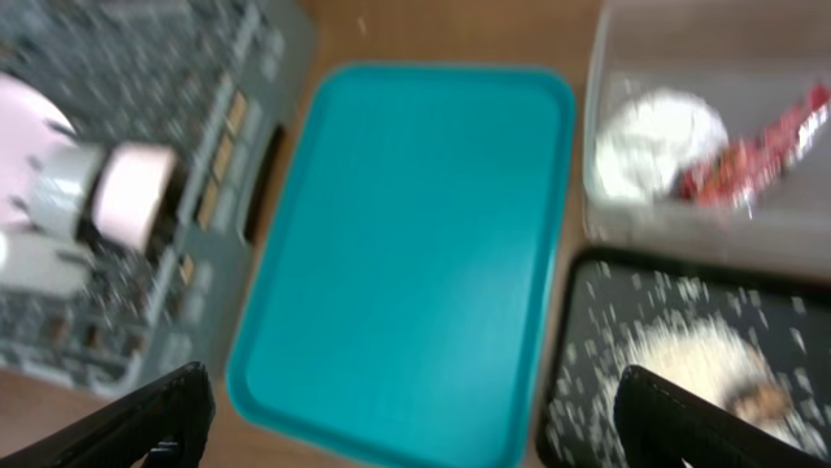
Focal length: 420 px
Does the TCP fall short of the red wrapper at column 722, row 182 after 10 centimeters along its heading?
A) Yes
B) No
A
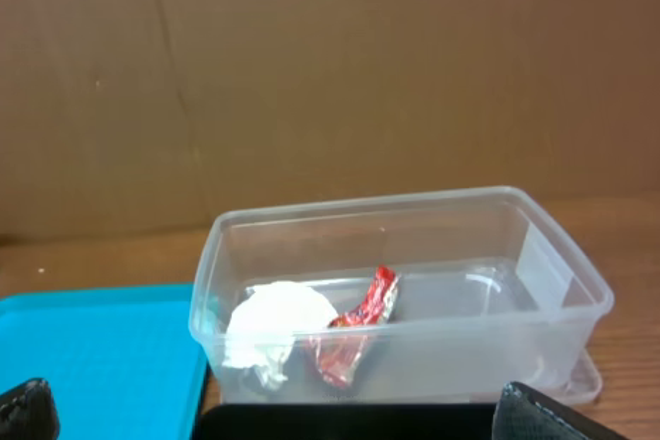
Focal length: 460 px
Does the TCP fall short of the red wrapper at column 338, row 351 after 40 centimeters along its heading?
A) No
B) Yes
A
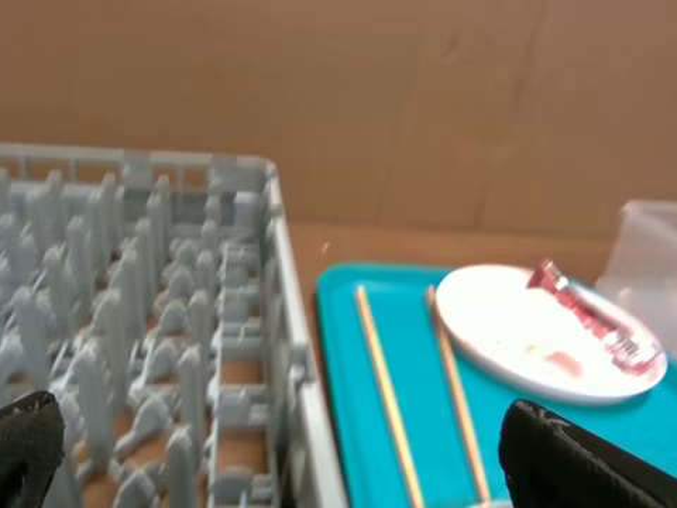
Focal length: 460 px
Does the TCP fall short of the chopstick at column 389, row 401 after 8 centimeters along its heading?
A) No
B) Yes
B
